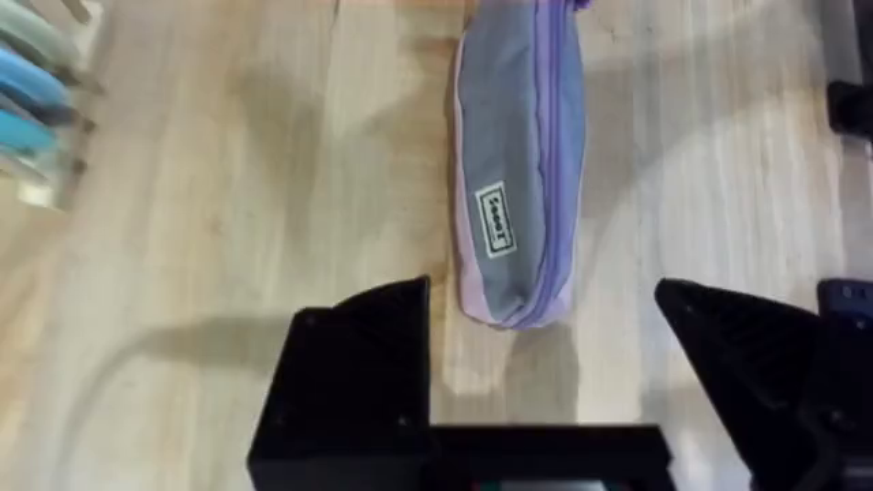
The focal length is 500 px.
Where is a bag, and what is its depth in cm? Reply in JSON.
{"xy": [520, 104], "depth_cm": 26.2}
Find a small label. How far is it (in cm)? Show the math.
Pixel: (489, 195)
Endpoints: (488, 185), (503, 255)
Span in the image = √((503 - 488)² + (255 - 185)²) = 72 px
Actual span ≈ 4.0 cm
Distance = focal length × actual span / span in the image = 500 × 4.0 / 72 = 27.8 cm
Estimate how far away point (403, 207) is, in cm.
32.8
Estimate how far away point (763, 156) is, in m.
0.395
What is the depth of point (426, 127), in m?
0.342
